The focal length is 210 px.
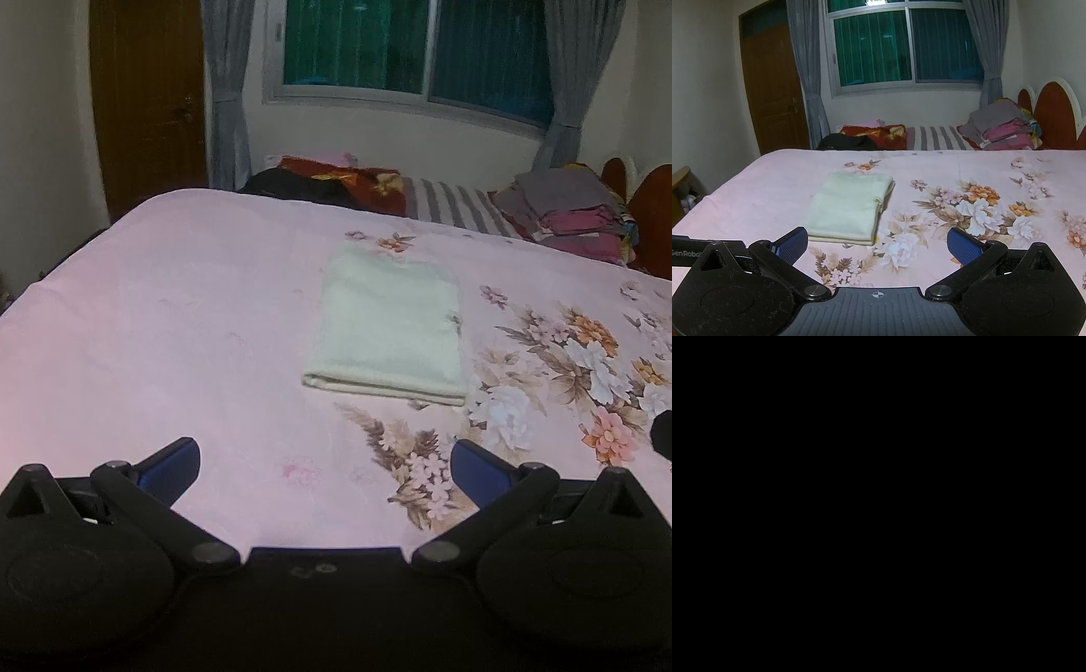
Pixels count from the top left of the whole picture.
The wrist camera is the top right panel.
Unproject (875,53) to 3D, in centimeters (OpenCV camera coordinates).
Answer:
(-2.6, -115.1, 190.3)

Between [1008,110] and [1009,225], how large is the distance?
4.789ft

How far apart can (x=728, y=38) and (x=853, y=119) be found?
1.904 meters

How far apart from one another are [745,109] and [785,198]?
7.388 ft

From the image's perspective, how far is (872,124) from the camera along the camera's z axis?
206.7 cm

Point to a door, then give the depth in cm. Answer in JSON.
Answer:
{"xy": [772, 89], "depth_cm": 203.6}

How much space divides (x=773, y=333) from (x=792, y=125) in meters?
2.397

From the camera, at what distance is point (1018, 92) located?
5.499 ft

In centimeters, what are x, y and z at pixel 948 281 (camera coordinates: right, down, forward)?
(2.3, 3.7, 6.0)

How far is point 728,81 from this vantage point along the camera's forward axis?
1.832 m

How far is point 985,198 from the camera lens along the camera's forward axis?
1.596 ft

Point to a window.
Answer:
(907,43)

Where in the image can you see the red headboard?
[1055,112]

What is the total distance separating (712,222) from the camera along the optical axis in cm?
47.0

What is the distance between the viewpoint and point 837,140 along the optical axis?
4.654 ft

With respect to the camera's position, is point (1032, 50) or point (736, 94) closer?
point (1032, 50)

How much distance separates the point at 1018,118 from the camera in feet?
4.335

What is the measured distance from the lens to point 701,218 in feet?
1.595

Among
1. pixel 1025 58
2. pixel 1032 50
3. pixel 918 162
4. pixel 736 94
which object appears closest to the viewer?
pixel 918 162

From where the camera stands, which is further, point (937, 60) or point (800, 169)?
point (937, 60)
